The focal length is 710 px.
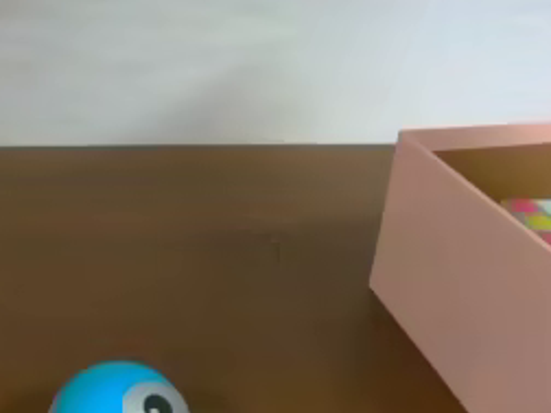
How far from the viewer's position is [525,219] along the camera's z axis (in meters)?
0.416

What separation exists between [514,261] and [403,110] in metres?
0.350

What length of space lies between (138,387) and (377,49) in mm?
429

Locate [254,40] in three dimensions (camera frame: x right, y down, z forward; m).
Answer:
(-0.019, -0.136, 0.593)

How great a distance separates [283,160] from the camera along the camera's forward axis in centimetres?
61.2

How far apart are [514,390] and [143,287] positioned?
21.1 centimetres

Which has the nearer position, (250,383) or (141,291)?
(250,383)

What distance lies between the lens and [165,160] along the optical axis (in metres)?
0.593

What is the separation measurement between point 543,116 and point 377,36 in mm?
178

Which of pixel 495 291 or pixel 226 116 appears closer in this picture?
pixel 495 291

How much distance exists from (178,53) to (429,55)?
212 mm

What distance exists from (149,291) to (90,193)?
14.0cm

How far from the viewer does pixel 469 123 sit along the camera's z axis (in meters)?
0.669

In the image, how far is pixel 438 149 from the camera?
0.403 m

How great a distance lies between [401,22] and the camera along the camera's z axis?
0.613 metres

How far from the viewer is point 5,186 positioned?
523mm

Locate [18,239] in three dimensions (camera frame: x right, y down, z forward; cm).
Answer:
(-17.3, 2.2, 45.9)

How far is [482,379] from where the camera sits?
0.346 meters

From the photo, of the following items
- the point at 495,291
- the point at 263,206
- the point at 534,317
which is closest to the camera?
the point at 534,317

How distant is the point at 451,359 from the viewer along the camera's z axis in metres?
0.369

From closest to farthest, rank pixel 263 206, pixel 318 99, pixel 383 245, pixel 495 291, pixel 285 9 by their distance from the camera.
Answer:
1. pixel 495 291
2. pixel 383 245
3. pixel 263 206
4. pixel 285 9
5. pixel 318 99

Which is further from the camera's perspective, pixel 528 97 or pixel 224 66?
pixel 528 97

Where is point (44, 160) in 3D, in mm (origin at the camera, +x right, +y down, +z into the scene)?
(-192, -39, 573)
